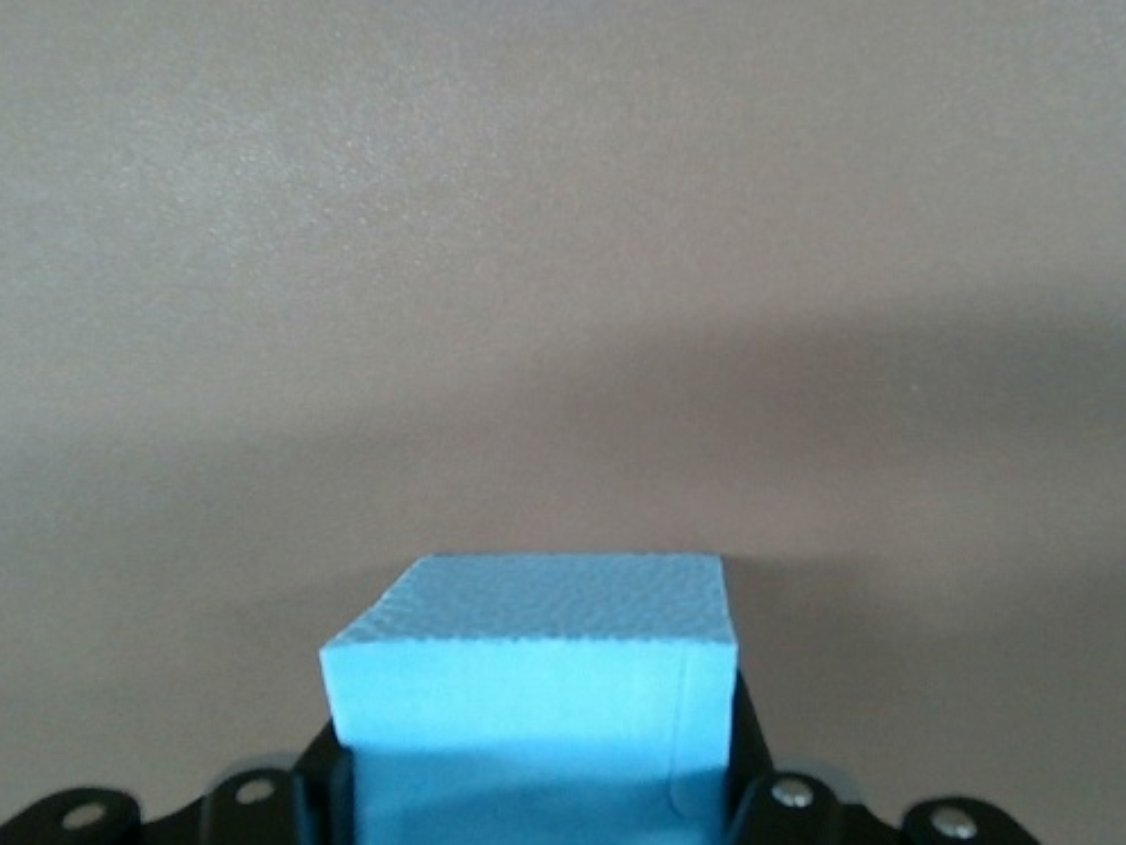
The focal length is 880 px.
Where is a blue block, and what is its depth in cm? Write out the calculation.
Position in the image: (533, 705)
Edges: (345, 744), (728, 744)
Apparent size = 728 - 345 = 383 px
Actual size ≈ 5.6 cm
Distance = focal length * actual size / apparent size = 880 * 5.6 / 383 = 12.9 cm
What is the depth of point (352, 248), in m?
0.166
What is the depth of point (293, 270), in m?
0.168
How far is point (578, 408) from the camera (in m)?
0.168
